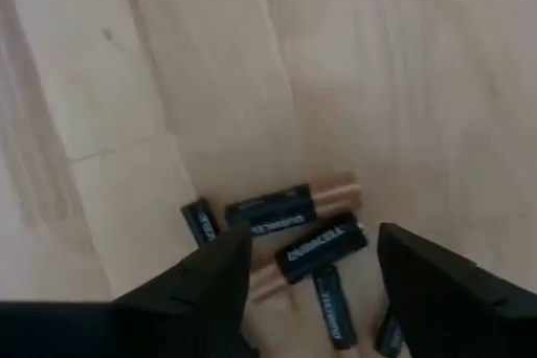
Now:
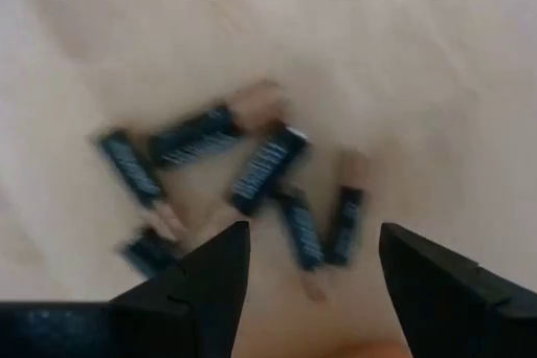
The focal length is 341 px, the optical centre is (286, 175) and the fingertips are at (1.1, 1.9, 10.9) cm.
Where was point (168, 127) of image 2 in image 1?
[245, 199]
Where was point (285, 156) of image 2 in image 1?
[339, 235]
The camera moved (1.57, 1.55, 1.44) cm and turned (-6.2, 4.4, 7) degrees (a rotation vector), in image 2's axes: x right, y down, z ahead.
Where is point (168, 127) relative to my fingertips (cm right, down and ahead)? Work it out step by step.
In image 1: (245, 199)
Lens distortion: small
With the camera's turn undone = (245, 199) rotated by (6.2, -4.4, -7) degrees = (219, 169)
Parallax in x = 219 - 168 = 51 px
Pixels from centre = 219 - 286 = -67 px
Depth = (focal length * move right - pixels from centre * move ahead) / parallax = (341 * 1.57 - (-67) * 1.44) / 51 = (535.37 - (-96.48)) / 51 = 631.85 / 51 = 12.4 cm
Right of the camera = (x - centre x) * depth / focal length = (168 - 286) * 12.4 / 341 = -4.3 cm
Down from the camera = (y - centre y) * depth / focal length = (127 - 175) * 12.4 / 341 = -1.7 cm
From the fingertips = (right, down, depth) - fingertips = (-4.3, -1.7, 12.4) - (1.1, 1.9, 10.9) = (-5.4, -3.6, 1.5) cm
Is that point where the fingertips would close? no
